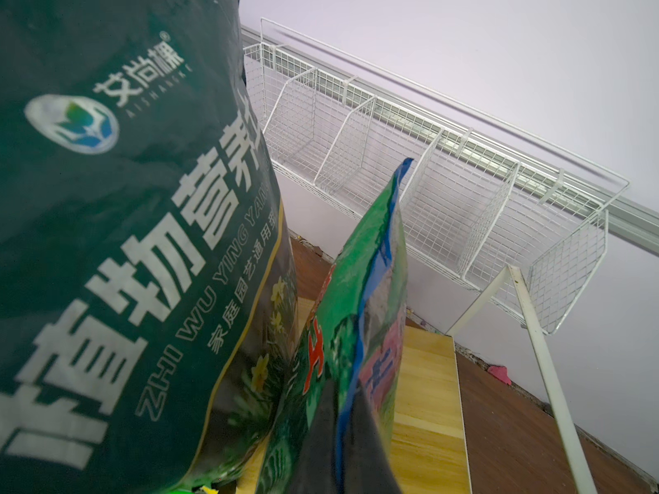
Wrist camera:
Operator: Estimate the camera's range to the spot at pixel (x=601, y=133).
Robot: 0.299 m.
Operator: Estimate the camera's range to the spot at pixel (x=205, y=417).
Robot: 0.125 m.
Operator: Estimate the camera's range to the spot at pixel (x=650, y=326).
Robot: 0.380 m.
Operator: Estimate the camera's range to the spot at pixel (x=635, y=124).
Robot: 0.280 m.
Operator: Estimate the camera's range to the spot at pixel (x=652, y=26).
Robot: 0.242 m.
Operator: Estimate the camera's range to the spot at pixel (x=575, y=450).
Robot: 0.171 m.
